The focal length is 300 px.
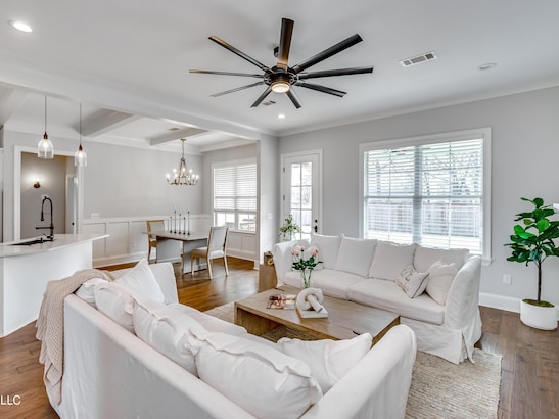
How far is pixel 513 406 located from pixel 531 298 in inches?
88.7

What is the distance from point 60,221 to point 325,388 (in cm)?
798

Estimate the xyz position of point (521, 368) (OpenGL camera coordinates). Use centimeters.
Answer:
(198, -131, -259)

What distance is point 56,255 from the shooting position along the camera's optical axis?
11.6 feet

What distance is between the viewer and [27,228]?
632 cm

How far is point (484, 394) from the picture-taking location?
2218 millimetres

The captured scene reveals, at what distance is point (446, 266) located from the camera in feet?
9.78

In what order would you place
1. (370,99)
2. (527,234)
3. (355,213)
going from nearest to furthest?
(527,234) < (370,99) < (355,213)

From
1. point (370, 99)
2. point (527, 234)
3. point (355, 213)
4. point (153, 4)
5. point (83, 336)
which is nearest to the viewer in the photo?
point (83, 336)

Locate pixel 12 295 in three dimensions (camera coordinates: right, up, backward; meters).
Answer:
(-2.75, -0.89, -2.94)

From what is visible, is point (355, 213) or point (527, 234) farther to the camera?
point (355, 213)

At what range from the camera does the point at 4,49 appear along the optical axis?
2.64 m

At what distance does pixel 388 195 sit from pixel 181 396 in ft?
14.8

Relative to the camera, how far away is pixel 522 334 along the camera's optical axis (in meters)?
3.25

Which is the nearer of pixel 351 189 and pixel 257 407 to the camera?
pixel 257 407

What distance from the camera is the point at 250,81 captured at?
3.59m

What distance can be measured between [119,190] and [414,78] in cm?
585

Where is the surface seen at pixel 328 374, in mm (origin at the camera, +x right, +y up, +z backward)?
(172, -591, -1087)

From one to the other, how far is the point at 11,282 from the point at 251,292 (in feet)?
9.32

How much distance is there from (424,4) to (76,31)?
2.76 m

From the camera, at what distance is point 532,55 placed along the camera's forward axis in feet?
10.1

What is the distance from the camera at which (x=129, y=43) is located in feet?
8.72

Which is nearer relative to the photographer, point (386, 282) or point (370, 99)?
point (386, 282)
